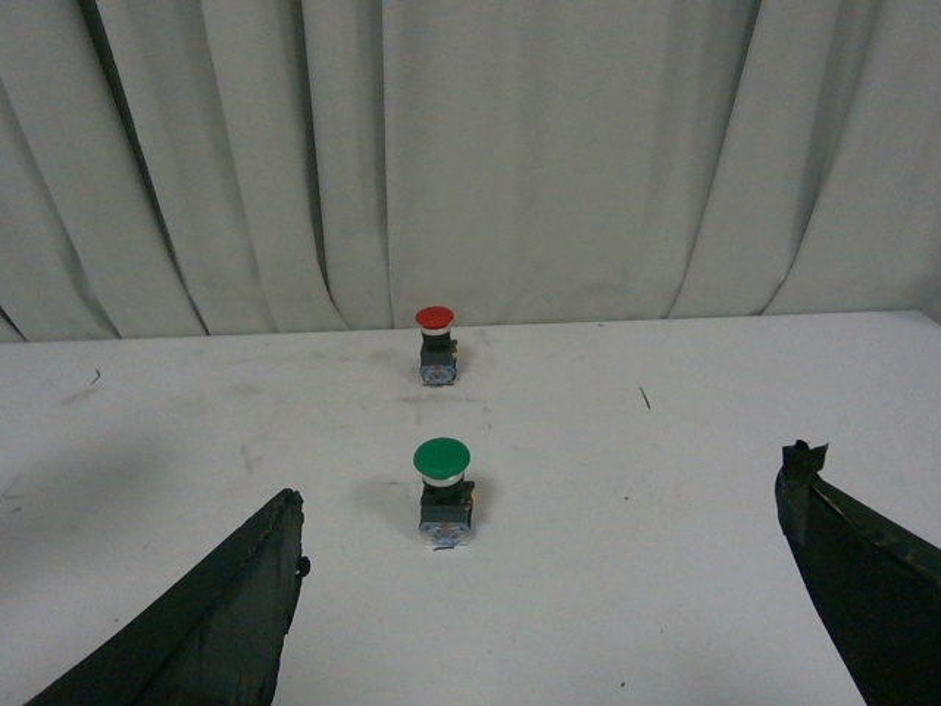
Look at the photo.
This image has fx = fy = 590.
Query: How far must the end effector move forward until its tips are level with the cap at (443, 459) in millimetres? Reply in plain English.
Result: Roughly 235 millimetres ahead of the tips.
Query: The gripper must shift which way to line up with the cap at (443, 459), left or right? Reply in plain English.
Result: Left, judging by the image.
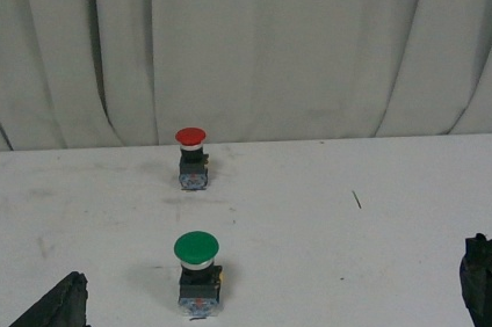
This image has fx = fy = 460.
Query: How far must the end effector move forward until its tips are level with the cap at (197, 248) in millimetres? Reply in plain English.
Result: Roughly 234 millimetres ahead of the tips.
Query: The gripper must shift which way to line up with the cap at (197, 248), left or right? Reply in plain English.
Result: Left, judging by the image.
